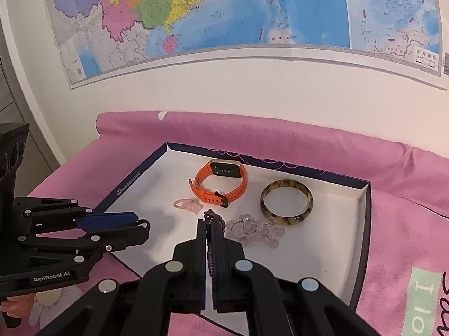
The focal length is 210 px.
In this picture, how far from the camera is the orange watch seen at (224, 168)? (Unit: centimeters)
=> Estimated at 27.4 cm.
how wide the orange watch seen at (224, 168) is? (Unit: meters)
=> Around 0.067 m across.
